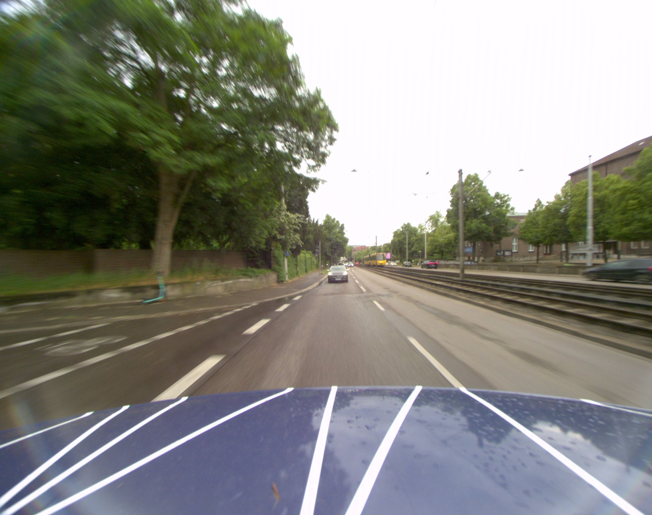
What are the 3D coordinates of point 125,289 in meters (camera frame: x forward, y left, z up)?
(10.22, 7.96, -1.26)

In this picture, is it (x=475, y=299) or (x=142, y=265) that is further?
(x=142, y=265)

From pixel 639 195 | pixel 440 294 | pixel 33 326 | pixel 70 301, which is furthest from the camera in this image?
pixel 639 195

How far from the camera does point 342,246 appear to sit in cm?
6134

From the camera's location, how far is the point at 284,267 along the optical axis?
21.0 meters

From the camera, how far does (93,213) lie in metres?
11.3

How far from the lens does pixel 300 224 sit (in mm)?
23389

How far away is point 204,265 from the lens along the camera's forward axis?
44.2 ft

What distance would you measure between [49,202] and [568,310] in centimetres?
1869

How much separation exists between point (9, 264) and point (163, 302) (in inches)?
246

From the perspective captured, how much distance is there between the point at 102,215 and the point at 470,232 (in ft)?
142

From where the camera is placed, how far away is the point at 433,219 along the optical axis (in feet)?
216

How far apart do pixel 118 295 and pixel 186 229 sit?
6.69 meters

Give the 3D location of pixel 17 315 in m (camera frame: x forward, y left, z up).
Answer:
(8.09, 9.56, -1.82)

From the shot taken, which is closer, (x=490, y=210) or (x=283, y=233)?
(x=283, y=233)

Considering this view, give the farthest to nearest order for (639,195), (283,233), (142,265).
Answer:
(639,195) → (283,233) → (142,265)

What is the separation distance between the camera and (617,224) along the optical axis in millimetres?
23404

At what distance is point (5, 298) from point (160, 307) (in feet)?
13.4

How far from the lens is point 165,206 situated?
1153 centimetres

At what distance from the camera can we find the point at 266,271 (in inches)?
706

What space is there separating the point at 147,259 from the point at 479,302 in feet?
52.5

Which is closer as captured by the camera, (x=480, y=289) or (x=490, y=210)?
(x=480, y=289)

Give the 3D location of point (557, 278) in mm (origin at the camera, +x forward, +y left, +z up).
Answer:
(21131, -20388, -1835)
